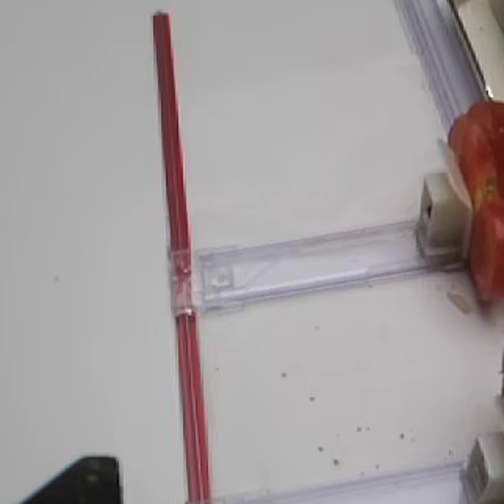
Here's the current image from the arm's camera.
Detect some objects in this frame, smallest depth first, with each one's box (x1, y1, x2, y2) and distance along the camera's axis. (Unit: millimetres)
1. red tomato slice: [449, 114, 499, 208], 365 mm
2. clear plastic rail: [174, 221, 462, 313], 405 mm

